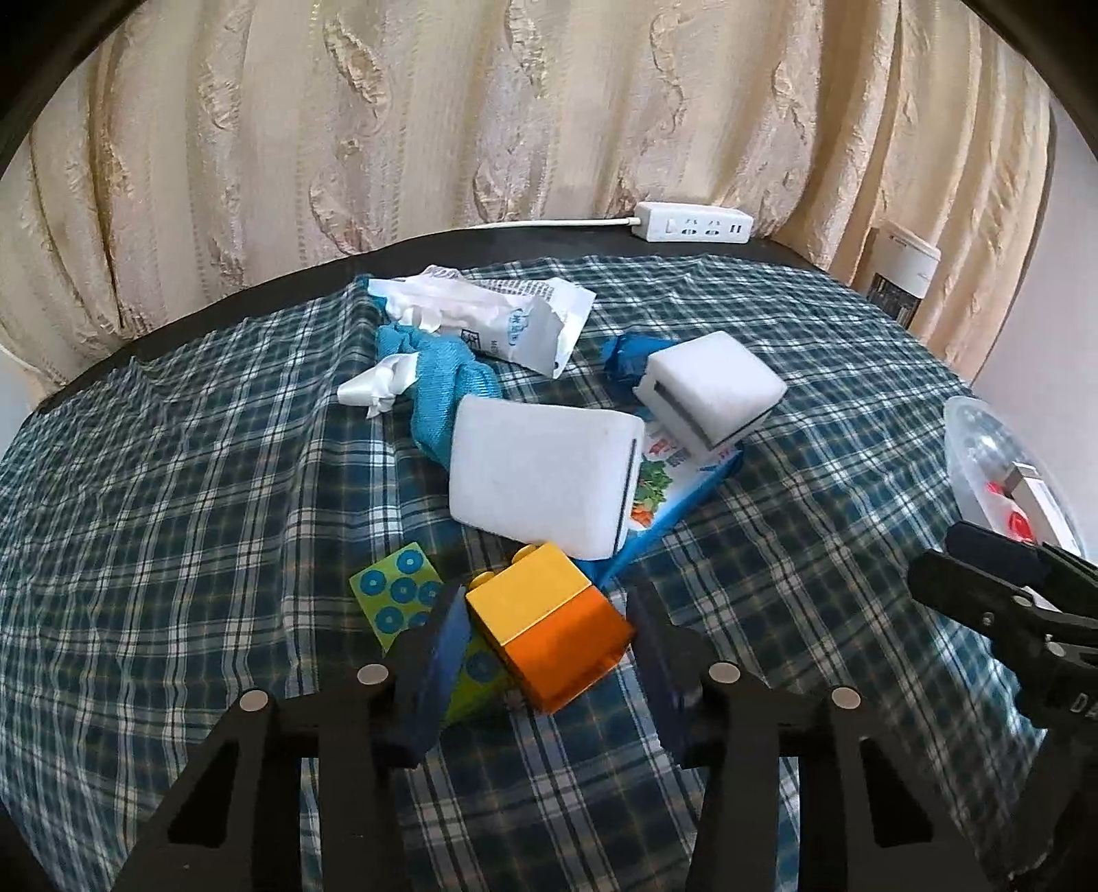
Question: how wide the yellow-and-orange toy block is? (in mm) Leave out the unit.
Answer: 32

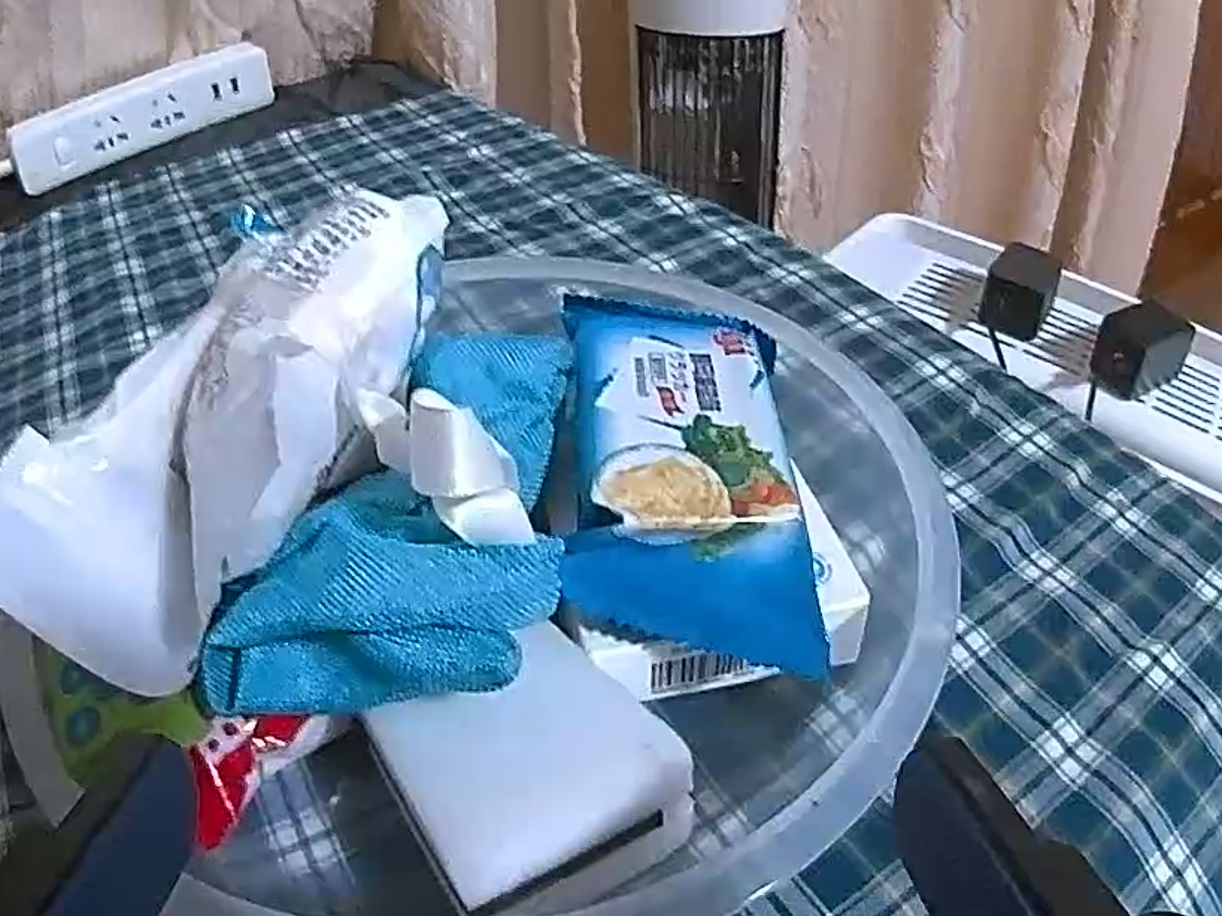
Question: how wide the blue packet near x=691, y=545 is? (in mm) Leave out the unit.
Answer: 44

